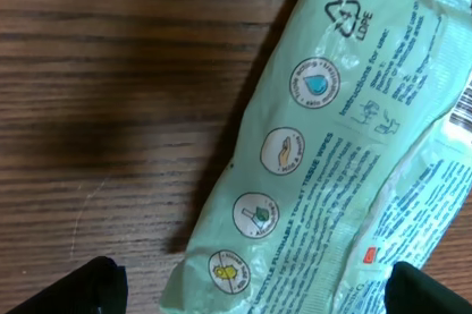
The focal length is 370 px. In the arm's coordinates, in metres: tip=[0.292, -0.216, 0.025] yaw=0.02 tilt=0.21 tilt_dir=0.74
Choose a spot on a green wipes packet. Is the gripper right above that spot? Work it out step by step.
Green wipes packet: pixel (343, 159)
Spot straight below the gripper: (244, 263)
Offset right in the image ≈ 0.027 m
Offset up in the image ≈ 0.028 m
Image right, in the arm's axes = (cos(yaw), sin(yaw)) = (cos(0.02), sin(0.02)) = (1.000, 0.020)
Image up, in the arm's axes = (-sin(yaw), cos(yaw)) = (-0.020, 1.000)
Move = offset right × image right + offset up × image up = 0.027 × (1.000, 0.020) + 0.028 × (-0.020, 1.000) = (0.026, 0.029) m
Goal = tip + move = (0.292, -0.216) + (0.026, 0.029) = (0.318, -0.187) m
Length of the move = √(0.026² + 0.029²) = 0.039 m
Lined up (within 0.02 m)? 0.039 ≥ 0.02, so no
